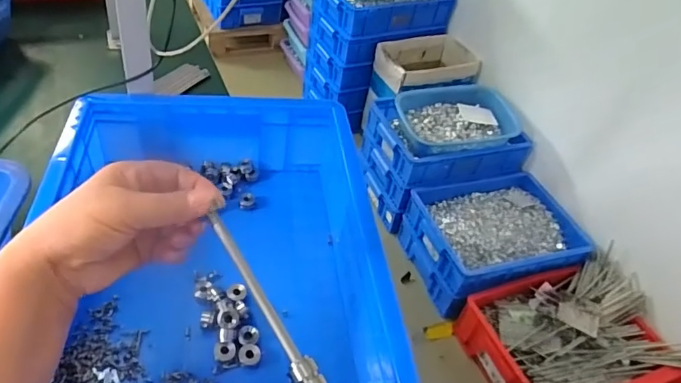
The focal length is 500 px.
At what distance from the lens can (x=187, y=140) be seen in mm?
584

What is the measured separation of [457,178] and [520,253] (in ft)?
1.289

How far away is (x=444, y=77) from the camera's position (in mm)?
1752

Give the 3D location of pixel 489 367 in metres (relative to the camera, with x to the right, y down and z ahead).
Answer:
(0.364, 0.438, 1.336)

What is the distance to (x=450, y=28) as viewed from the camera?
198.5 centimetres

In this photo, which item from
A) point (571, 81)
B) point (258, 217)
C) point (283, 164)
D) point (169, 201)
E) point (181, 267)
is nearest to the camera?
point (169, 201)

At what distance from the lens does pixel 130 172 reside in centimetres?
33.3

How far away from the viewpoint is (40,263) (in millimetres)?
285

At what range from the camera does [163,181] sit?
344mm

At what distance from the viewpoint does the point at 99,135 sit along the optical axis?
55.2 cm

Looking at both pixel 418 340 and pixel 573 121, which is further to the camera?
pixel 573 121

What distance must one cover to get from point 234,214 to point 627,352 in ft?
4.028

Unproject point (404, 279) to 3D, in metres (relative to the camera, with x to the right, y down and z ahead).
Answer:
(0.182, 0.256, 1.521)

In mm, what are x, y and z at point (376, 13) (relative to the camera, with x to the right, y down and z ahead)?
(118, -602, 1678)

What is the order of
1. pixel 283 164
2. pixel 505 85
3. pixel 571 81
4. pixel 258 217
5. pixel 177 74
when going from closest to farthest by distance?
pixel 258 217, pixel 283 164, pixel 177 74, pixel 571 81, pixel 505 85

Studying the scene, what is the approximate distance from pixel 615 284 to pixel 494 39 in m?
0.988

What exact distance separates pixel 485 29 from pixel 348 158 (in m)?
1.643

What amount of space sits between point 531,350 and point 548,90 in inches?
41.27

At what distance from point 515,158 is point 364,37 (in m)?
0.645

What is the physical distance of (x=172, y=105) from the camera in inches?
22.00

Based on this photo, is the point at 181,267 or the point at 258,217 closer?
the point at 181,267

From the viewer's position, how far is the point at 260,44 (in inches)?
92.71

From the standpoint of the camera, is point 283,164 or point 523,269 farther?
point 523,269
